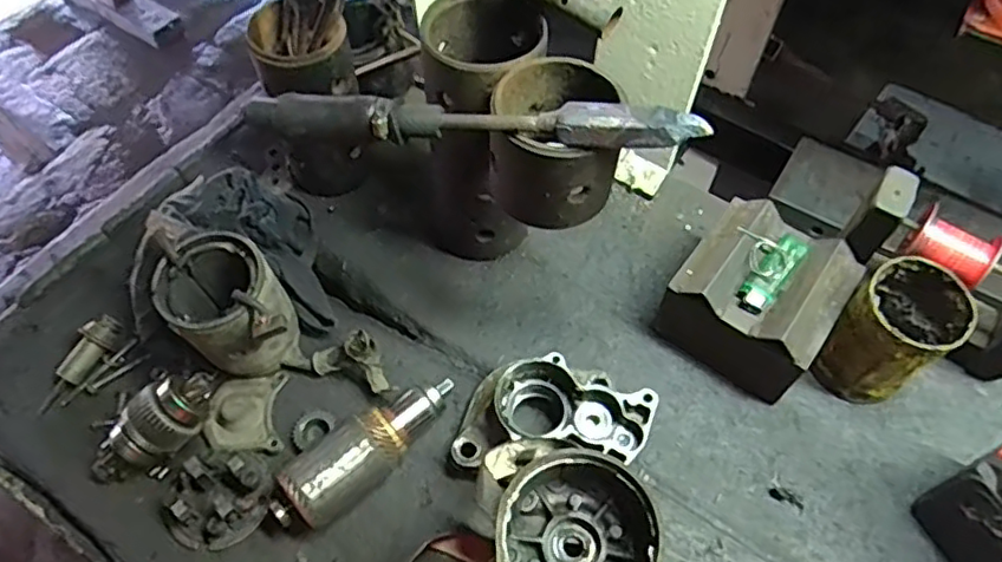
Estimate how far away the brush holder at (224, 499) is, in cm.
52.7
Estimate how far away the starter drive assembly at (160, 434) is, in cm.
54.8
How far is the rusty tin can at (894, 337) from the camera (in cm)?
54.5
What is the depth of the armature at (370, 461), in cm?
53.9
